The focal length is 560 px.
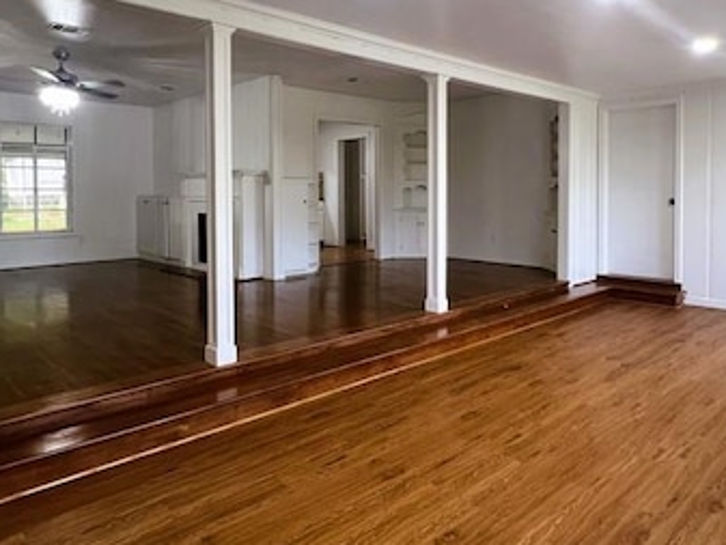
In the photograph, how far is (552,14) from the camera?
357 cm

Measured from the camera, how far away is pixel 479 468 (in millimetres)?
2763

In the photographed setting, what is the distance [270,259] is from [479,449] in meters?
4.29

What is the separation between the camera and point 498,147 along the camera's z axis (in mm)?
7975

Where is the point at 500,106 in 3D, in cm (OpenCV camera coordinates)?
(200, -244, 785)

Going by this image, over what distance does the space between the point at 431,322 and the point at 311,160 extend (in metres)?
3.24

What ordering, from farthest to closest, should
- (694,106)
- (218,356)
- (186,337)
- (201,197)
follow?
(201,197) > (694,106) > (186,337) > (218,356)

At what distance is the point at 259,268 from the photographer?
22.5 feet

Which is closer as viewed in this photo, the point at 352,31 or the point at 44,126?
the point at 352,31

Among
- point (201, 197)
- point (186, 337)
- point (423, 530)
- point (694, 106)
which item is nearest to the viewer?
point (423, 530)

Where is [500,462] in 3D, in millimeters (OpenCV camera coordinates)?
(667, 888, 2822)

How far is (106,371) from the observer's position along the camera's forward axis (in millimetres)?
3550

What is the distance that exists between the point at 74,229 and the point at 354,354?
232 inches

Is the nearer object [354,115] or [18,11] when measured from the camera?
[18,11]

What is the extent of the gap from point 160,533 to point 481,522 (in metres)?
1.24

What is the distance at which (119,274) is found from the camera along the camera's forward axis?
734cm

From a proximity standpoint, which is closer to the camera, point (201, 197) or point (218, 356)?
point (218, 356)

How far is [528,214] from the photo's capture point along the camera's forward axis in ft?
25.5

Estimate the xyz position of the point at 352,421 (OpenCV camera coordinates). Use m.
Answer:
(-0.06, 0.83, 3.36)

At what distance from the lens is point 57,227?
8129 millimetres

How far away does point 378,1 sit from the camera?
336 centimetres

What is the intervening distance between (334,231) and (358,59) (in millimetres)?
6479

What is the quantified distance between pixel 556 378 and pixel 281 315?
2.30m
